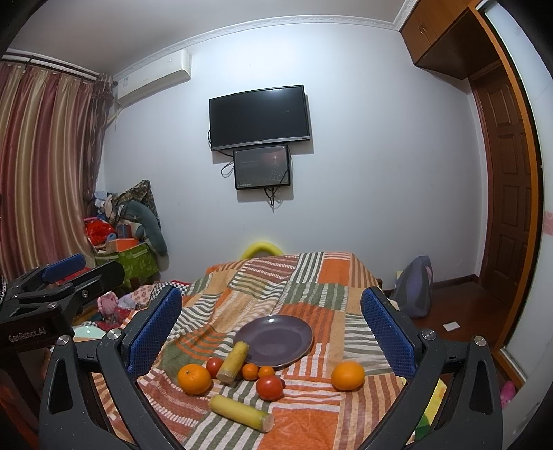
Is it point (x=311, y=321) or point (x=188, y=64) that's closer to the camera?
point (x=311, y=321)
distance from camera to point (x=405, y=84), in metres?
1.17
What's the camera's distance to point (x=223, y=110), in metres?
1.36
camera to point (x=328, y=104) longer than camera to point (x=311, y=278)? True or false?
True.
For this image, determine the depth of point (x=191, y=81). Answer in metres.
1.42
